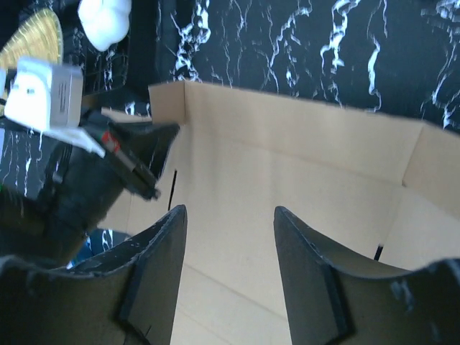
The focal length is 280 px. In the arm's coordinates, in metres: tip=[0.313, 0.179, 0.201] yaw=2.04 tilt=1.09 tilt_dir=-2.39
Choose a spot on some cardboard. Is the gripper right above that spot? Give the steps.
Cardboard: at (369, 179)
Where the gripper would land: (309, 214)
Error right in the picture: about 0.063 m
Error up in the picture: about 0.034 m
Picture right, in the arm's axes = (cos(yaw), sin(yaw)) = (cos(2.04), sin(2.04)) = (-0.452, 0.892)
Picture up, in the arm's axes = (-sin(yaw), cos(yaw)) = (-0.892, -0.452)
Move = error right * picture right + error up * picture up = 0.063 * (-0.452, 0.892) + 0.034 * (-0.892, -0.452) = (-0.059, 0.041) m
New position = tip + move = (0.313, 0.179) + (-0.059, 0.041) = (0.254, 0.220) m
Distance to move = sqrt((-0.059)^2 + 0.041^2) = 0.072 m
Lined up (within 0.02 m)? 0.072 >= 0.02, so no
